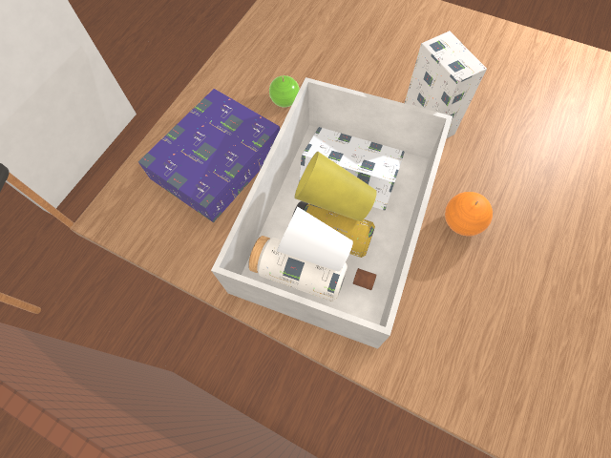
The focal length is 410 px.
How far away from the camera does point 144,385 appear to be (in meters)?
0.886

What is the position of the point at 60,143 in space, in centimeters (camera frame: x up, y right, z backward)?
(36.0, -103.1, -171.9)

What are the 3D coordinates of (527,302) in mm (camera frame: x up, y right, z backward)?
(-121, 362, -665)

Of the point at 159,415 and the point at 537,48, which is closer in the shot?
the point at 159,415

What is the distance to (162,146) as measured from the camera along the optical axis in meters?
0.738

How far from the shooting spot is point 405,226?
28.47 inches

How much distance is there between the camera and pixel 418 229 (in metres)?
0.593

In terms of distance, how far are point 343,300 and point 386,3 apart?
72.6 cm

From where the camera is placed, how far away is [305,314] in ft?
1.989

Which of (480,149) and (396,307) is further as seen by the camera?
(480,149)

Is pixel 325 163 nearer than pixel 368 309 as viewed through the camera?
Yes

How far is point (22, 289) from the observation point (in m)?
1.692

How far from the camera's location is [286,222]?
2.402 feet

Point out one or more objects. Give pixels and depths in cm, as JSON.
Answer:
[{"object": "cup", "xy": [335, 189], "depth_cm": 61.0}, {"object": "box", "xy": [211, 154], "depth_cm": 72.9}, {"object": "cylinder", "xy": [365, 279], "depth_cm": 65.7}, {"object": "jar", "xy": [295, 270], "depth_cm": 62.8}]

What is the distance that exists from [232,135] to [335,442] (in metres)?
1.172

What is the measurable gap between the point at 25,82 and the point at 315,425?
1614mm

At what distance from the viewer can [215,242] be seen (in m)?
0.723

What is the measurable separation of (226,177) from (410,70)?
0.474m
